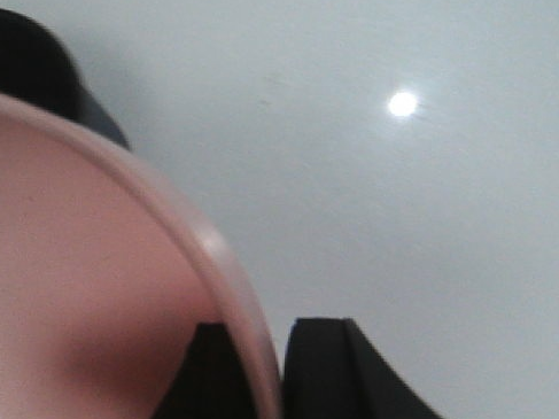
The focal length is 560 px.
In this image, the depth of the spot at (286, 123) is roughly 0.34 metres.
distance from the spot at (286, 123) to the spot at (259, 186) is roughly 0.04 metres
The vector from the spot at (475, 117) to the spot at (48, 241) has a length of 0.25 metres.
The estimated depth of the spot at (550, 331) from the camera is 0.28 metres.
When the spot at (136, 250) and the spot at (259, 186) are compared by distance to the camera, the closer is the spot at (136, 250).
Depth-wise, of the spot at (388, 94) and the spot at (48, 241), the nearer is the spot at (48, 241).
